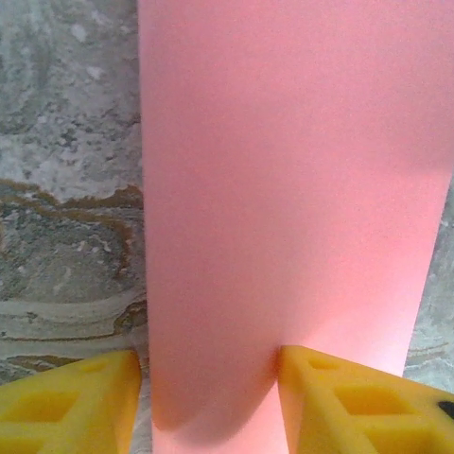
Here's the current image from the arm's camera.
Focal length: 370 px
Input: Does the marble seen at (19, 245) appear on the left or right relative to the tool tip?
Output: Left
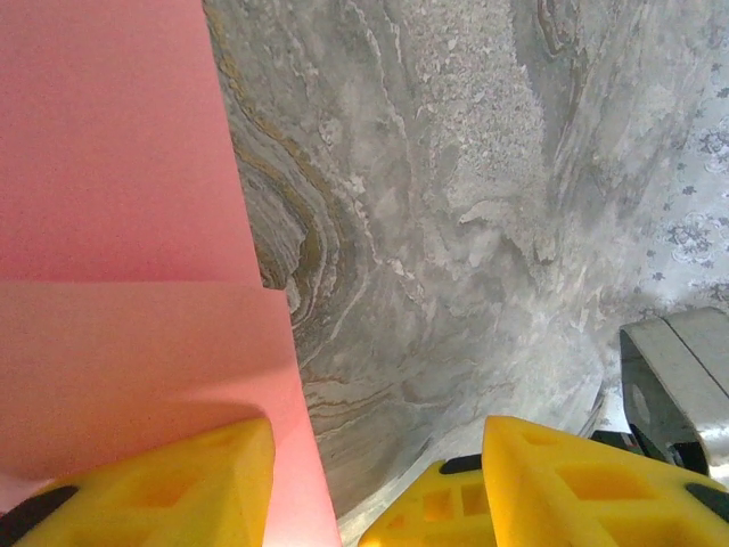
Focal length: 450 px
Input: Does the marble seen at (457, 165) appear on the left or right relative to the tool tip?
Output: Right
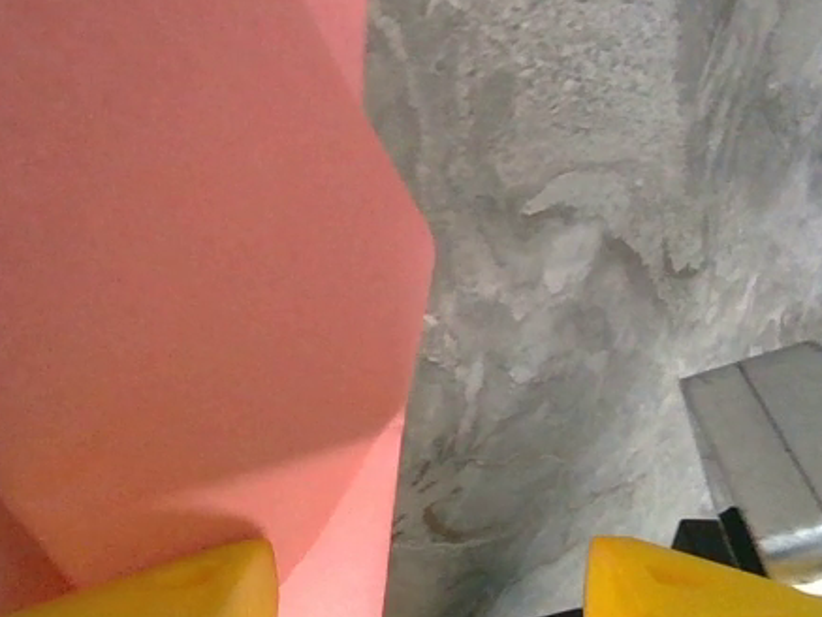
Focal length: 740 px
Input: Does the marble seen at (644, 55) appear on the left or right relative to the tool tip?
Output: Right
